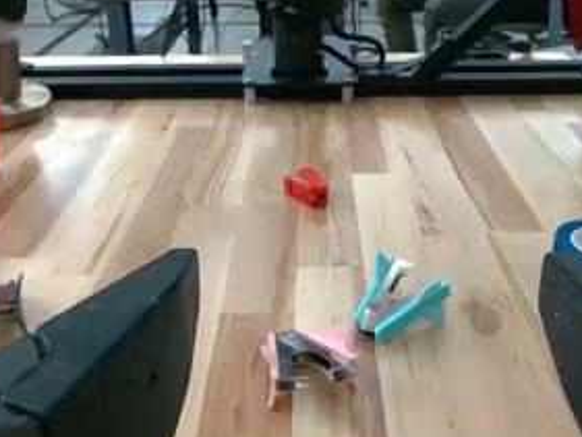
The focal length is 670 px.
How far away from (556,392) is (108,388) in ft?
1.024

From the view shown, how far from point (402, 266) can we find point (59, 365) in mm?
347

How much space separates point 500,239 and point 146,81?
0.457 m

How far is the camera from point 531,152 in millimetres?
597

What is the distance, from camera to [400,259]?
1.337ft

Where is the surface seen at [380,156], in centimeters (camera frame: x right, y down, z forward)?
(8.0, -5.6, 59.7)

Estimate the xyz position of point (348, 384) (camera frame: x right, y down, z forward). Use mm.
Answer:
(30, 84, 347)

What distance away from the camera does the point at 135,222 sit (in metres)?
0.502

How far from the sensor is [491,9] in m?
0.703

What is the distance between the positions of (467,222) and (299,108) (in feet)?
0.921

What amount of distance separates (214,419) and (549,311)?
0.251 meters

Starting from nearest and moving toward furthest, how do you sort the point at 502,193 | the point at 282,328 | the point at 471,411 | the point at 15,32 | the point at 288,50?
1. the point at 471,411
2. the point at 282,328
3. the point at 502,193
4. the point at 15,32
5. the point at 288,50

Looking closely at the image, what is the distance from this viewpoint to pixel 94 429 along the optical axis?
0.070 meters

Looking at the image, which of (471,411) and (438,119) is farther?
(438,119)

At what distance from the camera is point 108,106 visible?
2.399ft

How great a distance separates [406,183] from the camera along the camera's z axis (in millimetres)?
548

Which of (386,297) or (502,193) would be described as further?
(502,193)

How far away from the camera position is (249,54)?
31.44 inches

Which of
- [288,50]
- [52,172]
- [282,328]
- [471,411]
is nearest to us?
[471,411]

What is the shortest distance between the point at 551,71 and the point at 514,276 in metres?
0.409

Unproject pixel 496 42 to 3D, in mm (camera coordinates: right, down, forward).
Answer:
(273, -234, 872)

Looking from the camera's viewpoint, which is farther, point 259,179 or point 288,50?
point 288,50

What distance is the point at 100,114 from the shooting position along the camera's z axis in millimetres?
705
